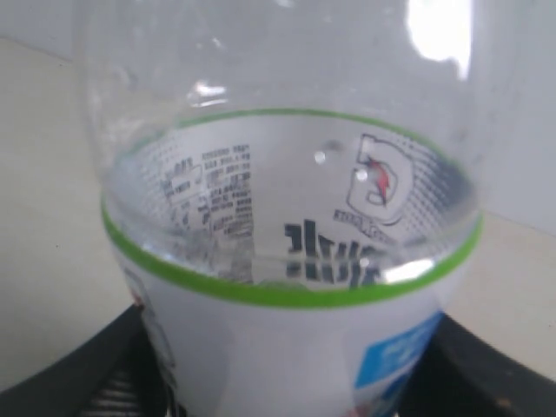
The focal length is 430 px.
Prompt: Report the depth value at the spot at x=496, y=222. (in inches) Tell me briefly.
Response: 14.6 inches from the camera.

Prompt: what's the real distance the spot at x=18, y=359 to the spot at x=496, y=222
(in inches) Tell me briefly.
Response: roughly 14.0 inches

Prompt: How do the spot at x=17, y=215 and the spot at x=18, y=359 compare, which is closer to the camera? Tell me briefly.
Response: The spot at x=18, y=359 is the nearer one.

Prompt: From the camera, how far is the spot at x=551, y=335, in inches? Tell me briefly.
Response: I'd say 10.6 inches.

Prompt: From where the camera is, is the spot at x=29, y=308 the more distant one compared to the spot at x=551, y=85? Write 1 for yes and 0 for no.
Response: 0

Prompt: How far away does the spot at x=42, y=16 sit from the point where this was shot, in inches? Tell me briefly.
Response: Around 17.1 inches.

